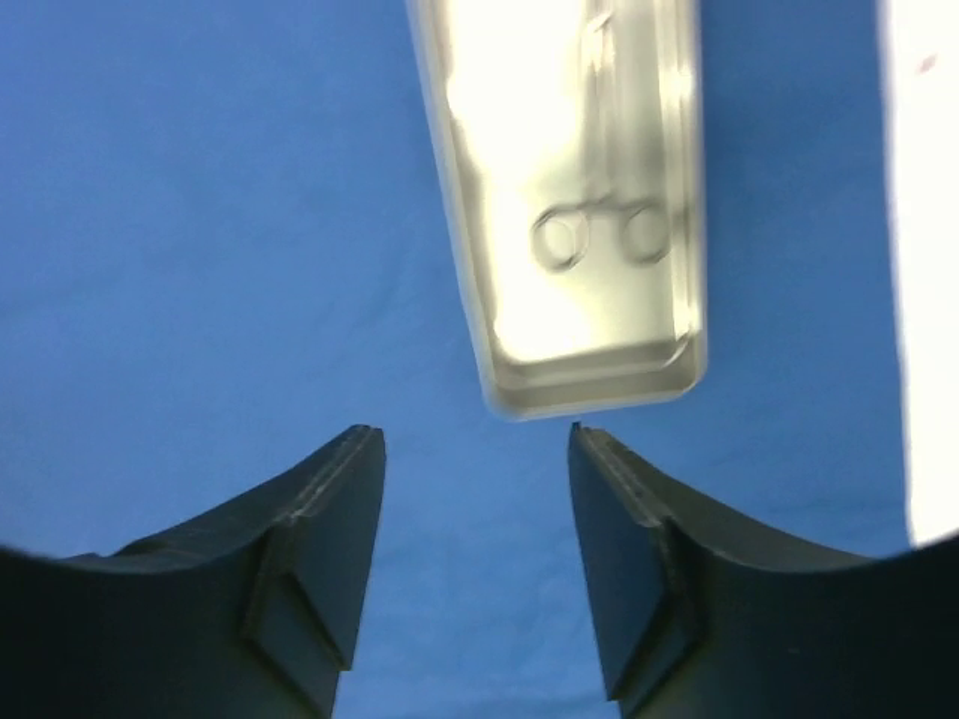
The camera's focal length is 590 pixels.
| the metal tray near (564,101) horizontal side vs hand | right |
| the metal tray near (564,101) observed depth (millimeters) | 225 |
